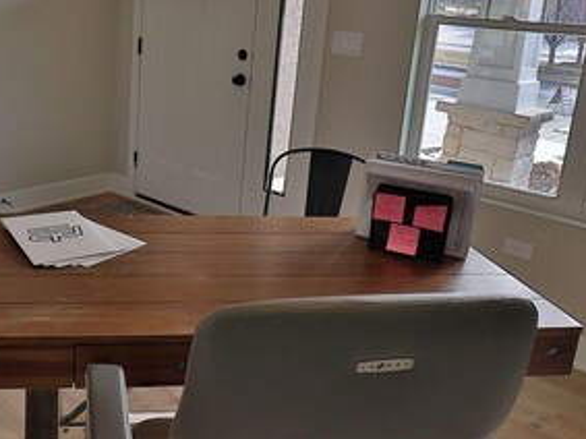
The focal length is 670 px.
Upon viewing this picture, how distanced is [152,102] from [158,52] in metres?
0.30

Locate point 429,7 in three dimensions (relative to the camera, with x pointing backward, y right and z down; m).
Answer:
(-2.85, 0.54, -0.88)

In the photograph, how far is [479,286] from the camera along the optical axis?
1509 millimetres

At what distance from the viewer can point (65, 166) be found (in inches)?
150

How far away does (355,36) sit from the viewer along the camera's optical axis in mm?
3016

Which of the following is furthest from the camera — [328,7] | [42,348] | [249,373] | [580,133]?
[328,7]

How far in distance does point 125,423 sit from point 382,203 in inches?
33.1

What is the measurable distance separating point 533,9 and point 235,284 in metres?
1.84

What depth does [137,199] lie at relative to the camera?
4.01 m

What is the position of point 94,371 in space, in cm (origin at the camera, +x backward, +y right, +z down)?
(-106, -32, 25)

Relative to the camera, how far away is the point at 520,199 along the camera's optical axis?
2762 millimetres

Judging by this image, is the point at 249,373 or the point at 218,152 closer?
the point at 249,373

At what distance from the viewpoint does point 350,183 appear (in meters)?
3.12

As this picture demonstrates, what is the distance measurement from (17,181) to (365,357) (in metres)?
3.29

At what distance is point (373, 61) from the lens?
2.99 metres

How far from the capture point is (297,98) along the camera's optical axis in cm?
324

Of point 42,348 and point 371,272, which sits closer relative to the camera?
point 42,348

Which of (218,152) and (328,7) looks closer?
(328,7)

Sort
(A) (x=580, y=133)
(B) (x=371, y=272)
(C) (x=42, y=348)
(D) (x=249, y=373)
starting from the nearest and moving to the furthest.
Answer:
1. (D) (x=249, y=373)
2. (C) (x=42, y=348)
3. (B) (x=371, y=272)
4. (A) (x=580, y=133)

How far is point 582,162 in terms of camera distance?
261 cm

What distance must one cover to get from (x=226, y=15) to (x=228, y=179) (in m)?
0.86

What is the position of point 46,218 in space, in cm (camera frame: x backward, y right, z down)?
(-153, -59, 0)

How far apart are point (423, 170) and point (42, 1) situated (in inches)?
105
